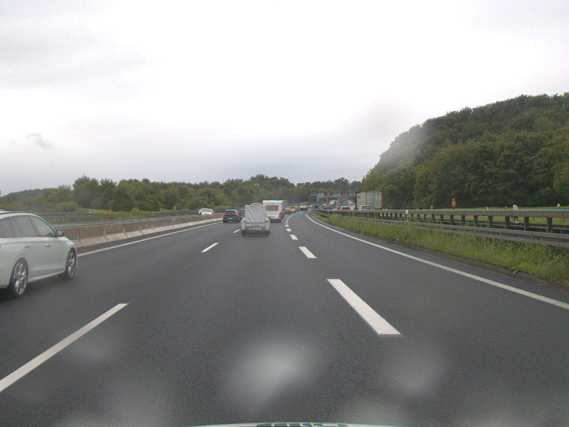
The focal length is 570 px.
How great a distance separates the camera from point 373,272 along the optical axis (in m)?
14.7

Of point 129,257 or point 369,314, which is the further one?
point 129,257

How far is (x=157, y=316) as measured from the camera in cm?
838

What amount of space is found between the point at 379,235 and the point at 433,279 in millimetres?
20552

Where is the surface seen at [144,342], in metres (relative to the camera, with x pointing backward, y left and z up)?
(-6.61, 1.62, -1.42)

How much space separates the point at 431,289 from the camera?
11633 mm

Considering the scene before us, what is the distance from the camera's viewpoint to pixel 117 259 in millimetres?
17547

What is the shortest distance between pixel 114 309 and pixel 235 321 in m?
2.08

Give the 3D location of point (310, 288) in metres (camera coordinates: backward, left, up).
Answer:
(-11.46, -0.51, -1.43)

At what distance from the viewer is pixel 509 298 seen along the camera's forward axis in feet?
34.8

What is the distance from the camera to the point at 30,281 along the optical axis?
1022cm

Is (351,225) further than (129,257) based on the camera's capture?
Yes

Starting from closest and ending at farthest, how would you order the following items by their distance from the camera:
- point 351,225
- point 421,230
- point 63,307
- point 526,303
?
point 63,307 → point 526,303 → point 421,230 → point 351,225

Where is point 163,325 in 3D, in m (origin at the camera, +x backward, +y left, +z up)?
(-7.65, 1.62, -1.43)

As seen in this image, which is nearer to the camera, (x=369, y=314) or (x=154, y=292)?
(x=369, y=314)

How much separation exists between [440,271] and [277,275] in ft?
15.2

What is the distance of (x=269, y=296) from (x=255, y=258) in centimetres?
870

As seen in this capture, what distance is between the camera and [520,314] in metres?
8.96

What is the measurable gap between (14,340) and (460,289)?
8.17 meters

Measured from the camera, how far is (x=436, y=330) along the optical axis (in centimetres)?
748

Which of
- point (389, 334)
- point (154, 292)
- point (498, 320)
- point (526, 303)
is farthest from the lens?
point (154, 292)

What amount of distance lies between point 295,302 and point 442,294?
10.0 feet

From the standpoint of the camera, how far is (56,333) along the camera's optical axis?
706cm
